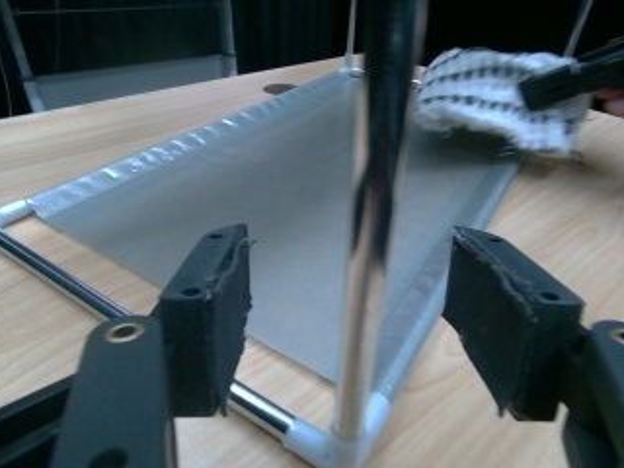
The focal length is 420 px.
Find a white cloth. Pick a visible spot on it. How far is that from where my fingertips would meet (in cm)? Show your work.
Where the fingertips would meet: pixel (344, 262), depth ≈ 11.4 cm
White cloth: pixel (470, 98), depth ≈ 35.4 cm
Ahead = object depth - fingertip depth = 35.4 - 11.4 = 24.0 cm
Right of the fingertips ≈ 12.7 cm
Down from the fingertips ≈ -12.2 cm
Distance = √(ahead² + right² + down²) = √(24.0² + 12.7² + (-12.2)²) = 29.8 cm
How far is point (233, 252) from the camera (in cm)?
9.2
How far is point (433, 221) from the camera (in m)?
0.295
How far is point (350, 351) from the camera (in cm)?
12.6
